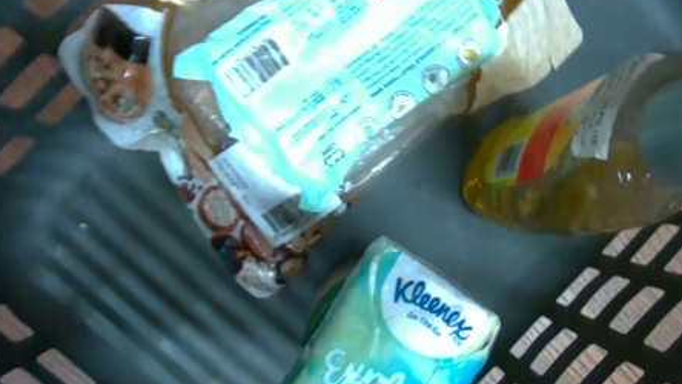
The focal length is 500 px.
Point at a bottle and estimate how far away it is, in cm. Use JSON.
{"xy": [595, 165], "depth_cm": 14.8}
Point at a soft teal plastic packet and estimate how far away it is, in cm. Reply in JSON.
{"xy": [341, 51], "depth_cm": 20.1}
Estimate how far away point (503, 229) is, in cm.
27.8
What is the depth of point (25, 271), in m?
0.24
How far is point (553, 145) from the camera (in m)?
0.17
